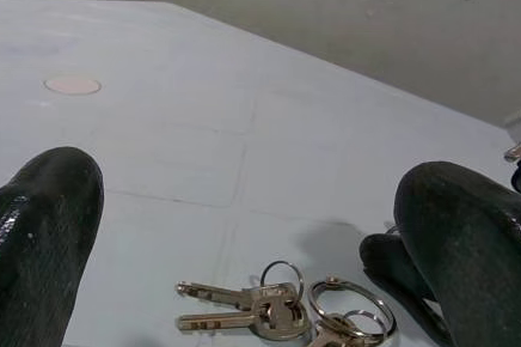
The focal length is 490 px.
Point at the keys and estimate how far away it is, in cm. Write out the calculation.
Location: (289, 311)
Edge pixels: (177, 320), (301, 298)
Size in pixels = √((301 - 177)² + (320 - 298)²) = 126 px
True size ≈ 5.7 cm
Depth = focal length × true size / size in pixels = 490 × 5.7 / 126 = 22.2 cm
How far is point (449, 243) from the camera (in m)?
0.083
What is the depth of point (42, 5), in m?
0.720
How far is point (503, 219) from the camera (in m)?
0.072
